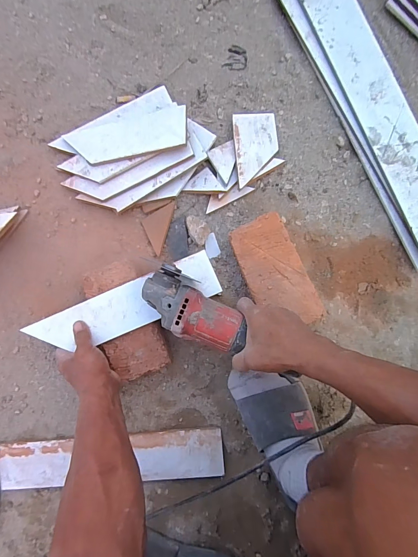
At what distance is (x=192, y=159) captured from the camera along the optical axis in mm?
502

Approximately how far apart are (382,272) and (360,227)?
0.084 m

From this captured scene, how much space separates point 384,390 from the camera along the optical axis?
11.74 inches

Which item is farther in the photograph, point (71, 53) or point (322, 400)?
point (71, 53)

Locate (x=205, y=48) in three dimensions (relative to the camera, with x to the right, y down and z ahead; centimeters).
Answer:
(-0.6, -41.5, 55.4)

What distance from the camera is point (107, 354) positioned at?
1.607 ft

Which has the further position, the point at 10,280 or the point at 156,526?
the point at 10,280

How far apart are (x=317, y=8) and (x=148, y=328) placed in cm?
58.6

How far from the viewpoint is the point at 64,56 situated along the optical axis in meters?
0.578

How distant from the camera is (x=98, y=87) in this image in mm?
576

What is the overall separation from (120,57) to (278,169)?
14.37 inches

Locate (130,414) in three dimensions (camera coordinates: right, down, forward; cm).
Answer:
(-13.6, 23.6, 53.4)

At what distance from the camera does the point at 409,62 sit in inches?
19.90

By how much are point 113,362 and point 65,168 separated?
0.353 metres

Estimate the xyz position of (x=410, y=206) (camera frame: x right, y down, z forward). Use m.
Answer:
(0.310, -0.110, 0.472)

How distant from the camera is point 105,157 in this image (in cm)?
51.9

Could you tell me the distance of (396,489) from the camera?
14.8 centimetres

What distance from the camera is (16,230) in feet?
1.873

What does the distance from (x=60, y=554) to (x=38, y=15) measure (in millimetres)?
826

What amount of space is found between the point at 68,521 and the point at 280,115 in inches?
24.49
